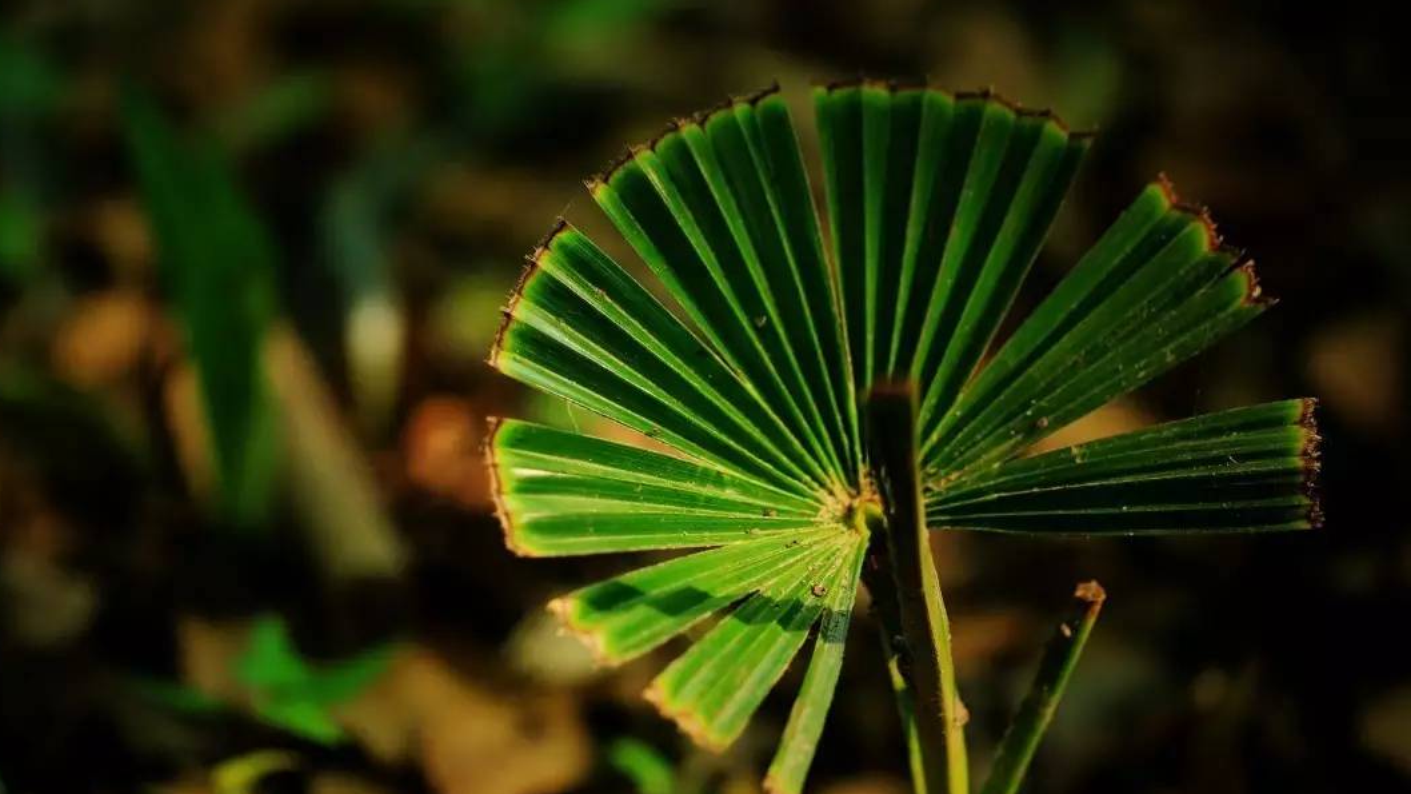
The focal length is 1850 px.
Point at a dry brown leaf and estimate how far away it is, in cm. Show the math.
Location: (471, 737)
Endpoints: (338, 709), (587, 771)
Apparent size = sqrt((587 - 338)^2 + (771 - 709)^2) = 257 px
True size: about 6.1 cm
Depth = focal length * true size / apparent size = 1850 * 6.1 / 257 = 43.9 cm
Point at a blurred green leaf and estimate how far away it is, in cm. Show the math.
Location: (216, 300)
Endpoints: (152, 103), (264, 519)
Apparent size = sqrt((264 - 152)^2 + (519 - 103)^2) = 431 px
True size: about 11.4 cm
Depth = focal length * true size / apparent size = 1850 * 11.4 / 431 = 48.9 cm
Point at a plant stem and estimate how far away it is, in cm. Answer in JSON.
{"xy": [927, 650], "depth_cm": 30.0}
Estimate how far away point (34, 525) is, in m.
0.494
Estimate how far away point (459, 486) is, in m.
0.525
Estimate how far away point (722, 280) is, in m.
0.303
